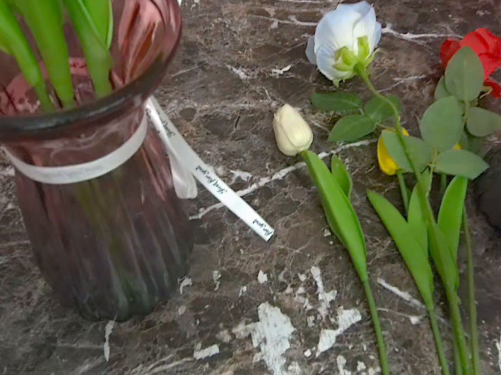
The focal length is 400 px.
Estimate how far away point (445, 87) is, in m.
0.468
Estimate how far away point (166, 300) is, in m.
0.288
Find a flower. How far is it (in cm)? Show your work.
Location: (341, 45)
Edges: (322, 17), (370, 62)
Apparent size = sqrt((370 - 322)^2 + (62 - 17)^2) = 66 px
Actual size ≈ 6.5 cm
Distance = focal length * actual size / apparent size = 400 * 6.5 / 66 = 39.4 cm
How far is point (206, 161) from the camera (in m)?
0.381
